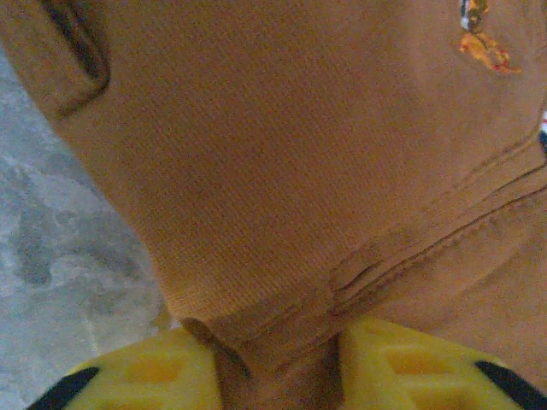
does the camera sit more than 5 cm from point x=490, y=335
(yes/no)
yes

Need depth of point x=179, y=341 from the camera. Roughly is fine.
7 cm

Can you tell how far point x=441, y=122 is from the camera? Roughly is fine.
10 cm

Measured from the camera, is point x=402, y=234 farther than point x=376, y=360? (yes/no)
yes

What's the straight distance from point x=441, y=122 over to point x=376, y=360? Roughly is fine.
7 cm

Depth to point x=20, y=325, please. Roughly is fine.
8 cm

Find the real distance, not the image one, between point x=308, y=81 and point x=402, y=234. Roughly is fine.
5 cm

